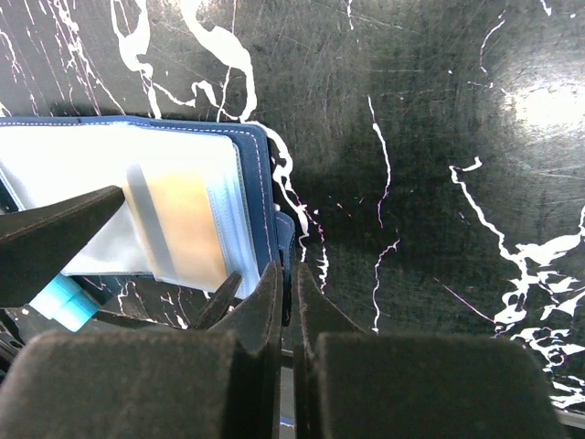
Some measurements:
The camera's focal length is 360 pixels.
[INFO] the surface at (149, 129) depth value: 17 centimeters
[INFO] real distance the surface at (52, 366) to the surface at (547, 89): 13 centimeters
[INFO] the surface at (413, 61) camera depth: 12 centimeters
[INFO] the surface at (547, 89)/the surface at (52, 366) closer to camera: the surface at (52, 366)
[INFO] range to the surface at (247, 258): 18 centimeters
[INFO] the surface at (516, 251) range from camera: 14 centimeters
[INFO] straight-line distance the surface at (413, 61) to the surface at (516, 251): 8 centimeters
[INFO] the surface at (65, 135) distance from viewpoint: 18 centimeters
